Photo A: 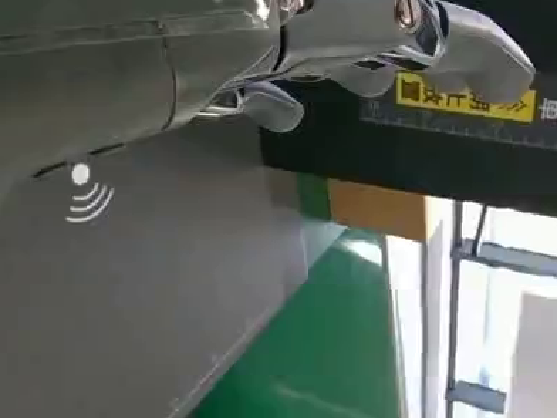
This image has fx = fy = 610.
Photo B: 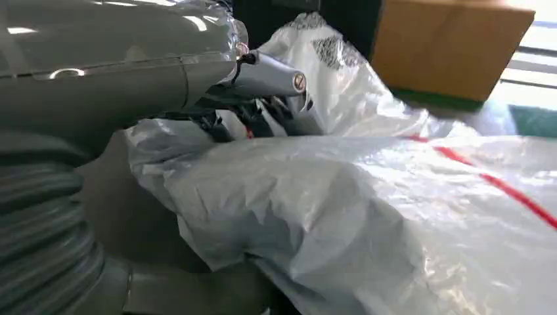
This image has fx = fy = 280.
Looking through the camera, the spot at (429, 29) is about 32 cm away.
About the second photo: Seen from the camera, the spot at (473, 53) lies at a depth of 32 cm.
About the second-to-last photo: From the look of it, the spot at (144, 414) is 42 cm from the camera.
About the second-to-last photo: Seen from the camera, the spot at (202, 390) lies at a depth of 47 cm.
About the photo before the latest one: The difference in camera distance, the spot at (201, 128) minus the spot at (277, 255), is -13 cm.
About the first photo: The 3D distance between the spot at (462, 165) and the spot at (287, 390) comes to 33 cm.
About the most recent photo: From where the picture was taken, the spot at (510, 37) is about 31 cm away.
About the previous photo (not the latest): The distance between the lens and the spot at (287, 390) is 61 cm.
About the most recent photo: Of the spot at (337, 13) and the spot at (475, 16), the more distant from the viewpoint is the spot at (475, 16).
